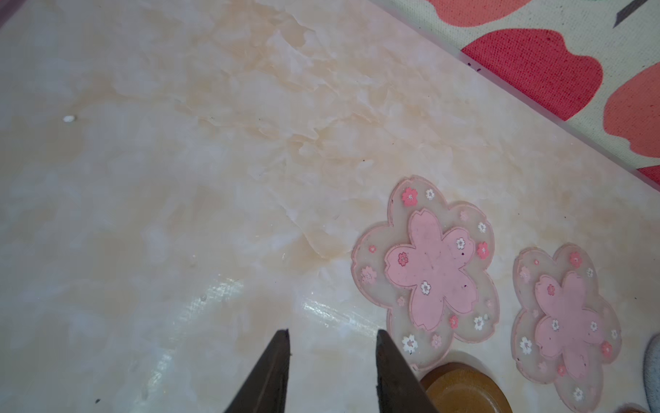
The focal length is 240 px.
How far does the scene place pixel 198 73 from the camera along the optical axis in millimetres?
201

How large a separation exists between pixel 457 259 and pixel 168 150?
0.27 metres

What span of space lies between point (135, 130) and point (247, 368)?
0.597ft

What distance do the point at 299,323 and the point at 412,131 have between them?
0.652 feet

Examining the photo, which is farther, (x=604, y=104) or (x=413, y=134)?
(x=604, y=104)

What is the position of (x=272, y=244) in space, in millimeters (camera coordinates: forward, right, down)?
(193, -46, 27)

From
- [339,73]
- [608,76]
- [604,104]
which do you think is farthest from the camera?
[604,104]

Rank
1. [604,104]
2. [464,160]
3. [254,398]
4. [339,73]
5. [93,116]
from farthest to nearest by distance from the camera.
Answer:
[604,104], [464,160], [339,73], [93,116], [254,398]

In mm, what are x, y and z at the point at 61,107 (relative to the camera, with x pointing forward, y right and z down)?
(172, -190, -66)

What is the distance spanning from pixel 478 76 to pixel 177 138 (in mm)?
327

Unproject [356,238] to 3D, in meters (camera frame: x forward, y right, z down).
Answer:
(0.212, 0.023, 0.025)

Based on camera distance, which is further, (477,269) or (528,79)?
(528,79)

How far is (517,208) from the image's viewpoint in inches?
10.56

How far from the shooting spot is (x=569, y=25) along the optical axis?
25.6 centimetres

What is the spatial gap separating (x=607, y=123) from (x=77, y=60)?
591mm

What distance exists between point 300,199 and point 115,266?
133 mm

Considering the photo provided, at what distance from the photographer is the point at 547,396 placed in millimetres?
236

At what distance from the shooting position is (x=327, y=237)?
0.21 meters

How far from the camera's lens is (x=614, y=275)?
0.952 ft

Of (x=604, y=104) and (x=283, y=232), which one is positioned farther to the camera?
(x=604, y=104)

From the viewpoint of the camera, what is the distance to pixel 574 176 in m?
0.30

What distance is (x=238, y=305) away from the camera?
7.10 inches

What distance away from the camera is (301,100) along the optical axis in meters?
0.22
